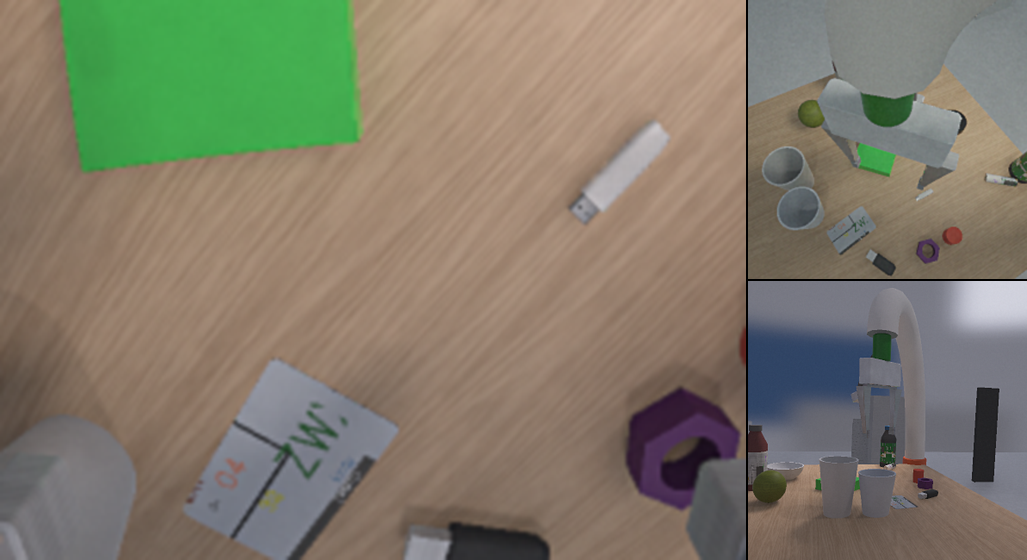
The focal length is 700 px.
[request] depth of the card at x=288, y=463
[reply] 26.0 cm.
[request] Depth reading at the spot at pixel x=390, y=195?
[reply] 22.5 cm.
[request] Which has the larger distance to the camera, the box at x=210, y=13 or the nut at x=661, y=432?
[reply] The nut.
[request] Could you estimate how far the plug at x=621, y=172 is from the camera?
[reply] 21.2 cm.
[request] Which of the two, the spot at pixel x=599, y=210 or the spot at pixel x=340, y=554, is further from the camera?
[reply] The spot at pixel x=340, y=554.
